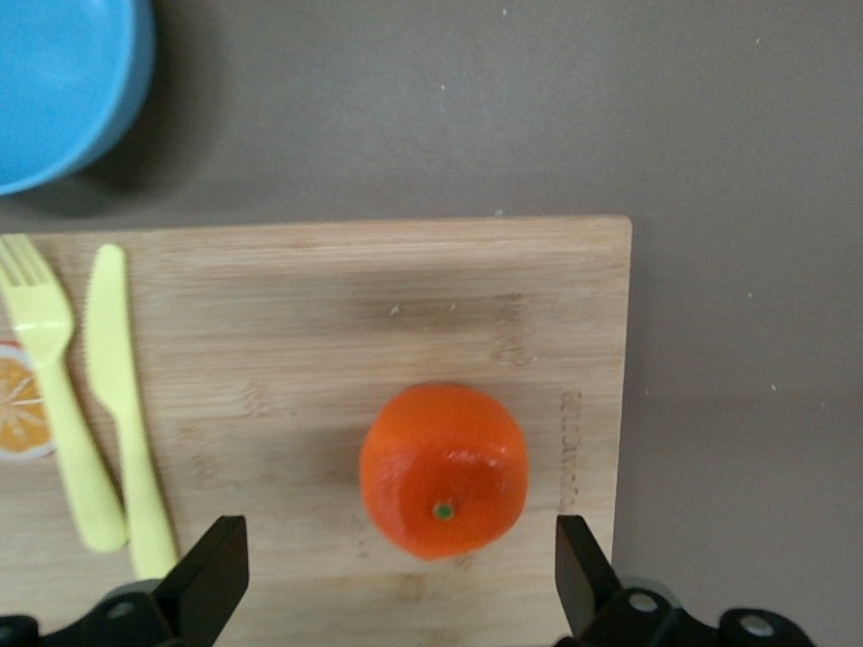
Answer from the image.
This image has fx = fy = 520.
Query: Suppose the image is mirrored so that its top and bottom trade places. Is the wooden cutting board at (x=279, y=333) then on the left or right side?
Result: left
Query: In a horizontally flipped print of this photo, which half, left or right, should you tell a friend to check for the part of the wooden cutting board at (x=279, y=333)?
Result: right
